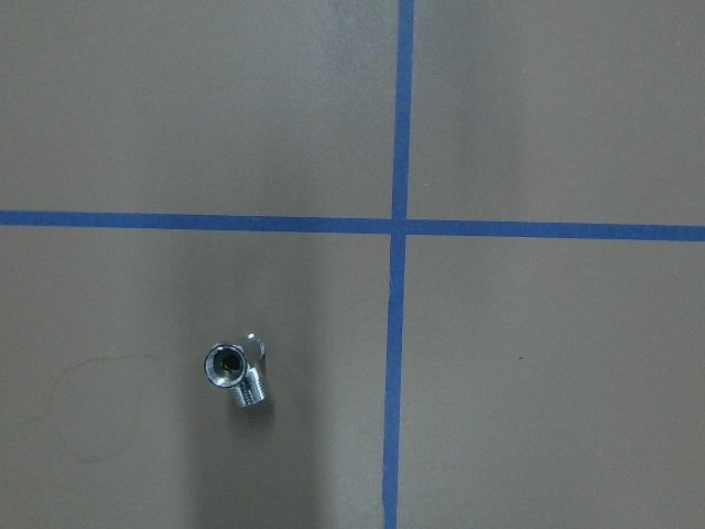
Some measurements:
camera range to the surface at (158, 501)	0.340 metres
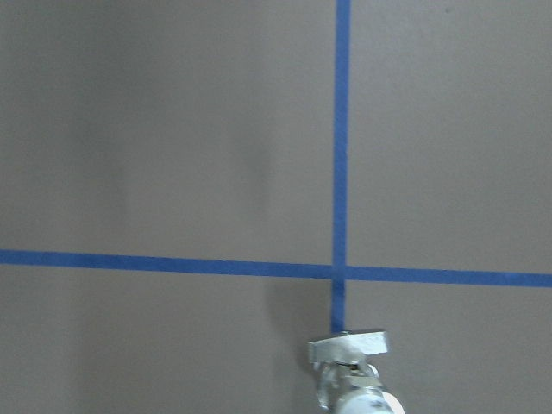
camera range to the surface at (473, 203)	0.287 metres
